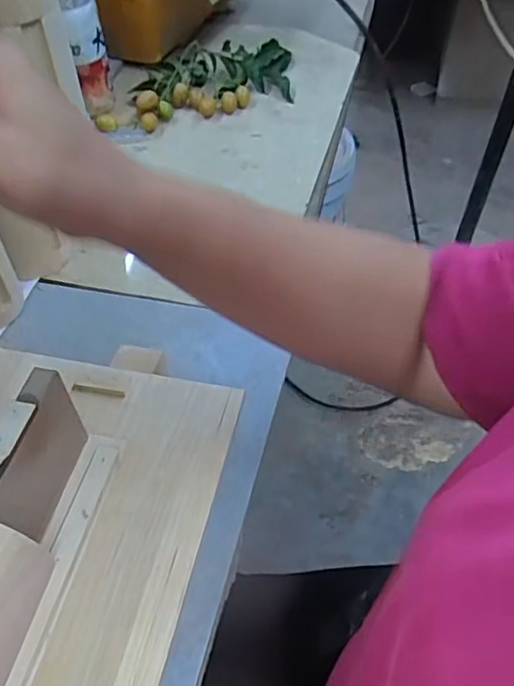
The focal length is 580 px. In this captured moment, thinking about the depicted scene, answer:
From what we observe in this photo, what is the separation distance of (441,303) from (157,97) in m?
0.560

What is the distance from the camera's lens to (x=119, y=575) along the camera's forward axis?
335 mm

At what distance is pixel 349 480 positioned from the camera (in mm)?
1176

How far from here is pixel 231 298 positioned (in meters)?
0.292

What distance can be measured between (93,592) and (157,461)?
9.4 cm

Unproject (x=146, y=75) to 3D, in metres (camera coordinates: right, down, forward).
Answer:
(-0.144, -0.345, 0.766)

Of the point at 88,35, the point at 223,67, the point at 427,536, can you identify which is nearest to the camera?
the point at 427,536

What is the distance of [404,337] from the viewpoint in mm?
311

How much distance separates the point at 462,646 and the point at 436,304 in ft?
0.519

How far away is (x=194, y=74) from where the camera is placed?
0.775 metres

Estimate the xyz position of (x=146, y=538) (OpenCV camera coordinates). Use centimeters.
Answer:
(-6.9, 12.3, 35.3)

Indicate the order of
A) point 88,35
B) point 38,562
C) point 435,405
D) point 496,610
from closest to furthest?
point 496,610 → point 38,562 → point 435,405 → point 88,35

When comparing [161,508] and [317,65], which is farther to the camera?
[317,65]

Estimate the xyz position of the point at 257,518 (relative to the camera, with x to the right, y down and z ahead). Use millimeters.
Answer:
(0, 339, 1100)

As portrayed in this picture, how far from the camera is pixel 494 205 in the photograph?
1.782 meters

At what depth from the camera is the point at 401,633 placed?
242mm

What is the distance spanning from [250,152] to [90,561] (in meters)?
0.512

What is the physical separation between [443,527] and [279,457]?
95.3 cm

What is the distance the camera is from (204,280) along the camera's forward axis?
0.923 feet

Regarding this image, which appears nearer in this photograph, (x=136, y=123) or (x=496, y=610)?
(x=496, y=610)

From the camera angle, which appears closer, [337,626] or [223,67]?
[337,626]

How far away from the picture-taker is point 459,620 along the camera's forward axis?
0.677 feet

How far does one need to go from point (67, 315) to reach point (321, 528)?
0.741m
